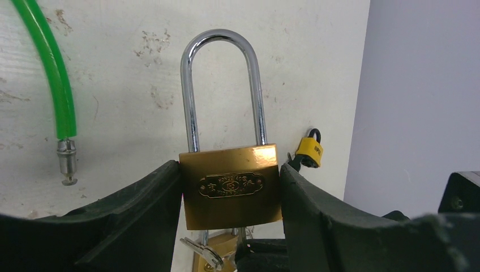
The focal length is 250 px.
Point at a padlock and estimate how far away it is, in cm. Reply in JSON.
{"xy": [230, 175], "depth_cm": 13.6}
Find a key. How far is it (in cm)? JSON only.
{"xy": [204, 250], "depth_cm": 17.4}
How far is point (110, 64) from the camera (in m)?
0.190
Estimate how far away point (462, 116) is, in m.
0.494
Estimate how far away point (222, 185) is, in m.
0.136
